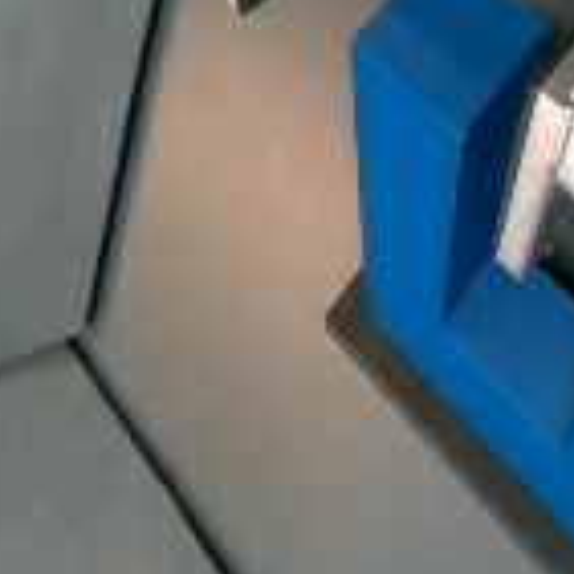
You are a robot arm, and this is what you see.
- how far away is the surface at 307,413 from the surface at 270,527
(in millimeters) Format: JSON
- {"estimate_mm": 54}
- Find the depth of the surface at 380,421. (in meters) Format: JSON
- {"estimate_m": 0.260}
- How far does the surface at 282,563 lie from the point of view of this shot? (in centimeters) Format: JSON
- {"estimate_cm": 31.1}
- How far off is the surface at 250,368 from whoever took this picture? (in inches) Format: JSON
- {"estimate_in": 12.0}
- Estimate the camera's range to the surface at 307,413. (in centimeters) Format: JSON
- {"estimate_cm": 28.5}
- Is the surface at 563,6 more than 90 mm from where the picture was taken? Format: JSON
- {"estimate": true}
